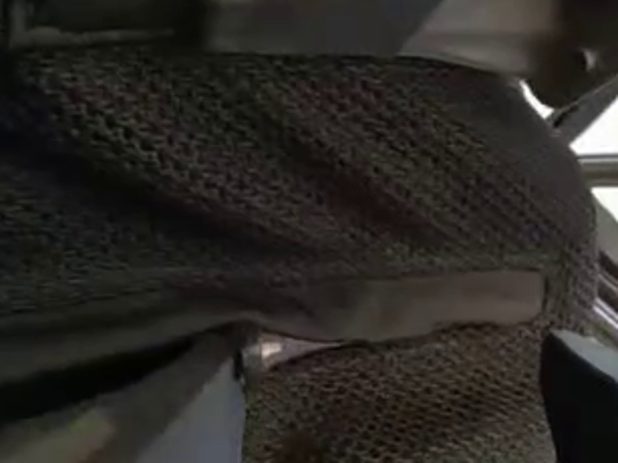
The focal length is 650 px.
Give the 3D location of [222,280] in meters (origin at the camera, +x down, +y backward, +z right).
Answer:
(0.008, -0.111, -0.014)

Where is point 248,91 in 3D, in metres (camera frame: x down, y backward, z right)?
(-0.021, -0.099, -0.009)

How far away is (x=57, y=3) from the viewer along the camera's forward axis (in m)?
0.08

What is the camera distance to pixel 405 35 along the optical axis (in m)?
0.10

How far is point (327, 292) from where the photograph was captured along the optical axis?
0.386 feet

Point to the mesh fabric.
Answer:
(385, 315)

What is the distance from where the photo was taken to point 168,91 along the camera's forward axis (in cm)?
9.3

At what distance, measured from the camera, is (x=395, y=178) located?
0.11m

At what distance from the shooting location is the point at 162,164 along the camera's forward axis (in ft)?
0.32

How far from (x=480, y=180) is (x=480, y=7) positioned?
31 mm

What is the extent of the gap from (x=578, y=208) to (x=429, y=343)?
4.3 centimetres

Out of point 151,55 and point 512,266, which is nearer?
point 151,55

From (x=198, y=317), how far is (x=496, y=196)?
0.06 metres

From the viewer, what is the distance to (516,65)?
0.12 metres

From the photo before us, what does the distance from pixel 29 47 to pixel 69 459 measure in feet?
0.17

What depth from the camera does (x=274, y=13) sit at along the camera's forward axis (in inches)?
3.54
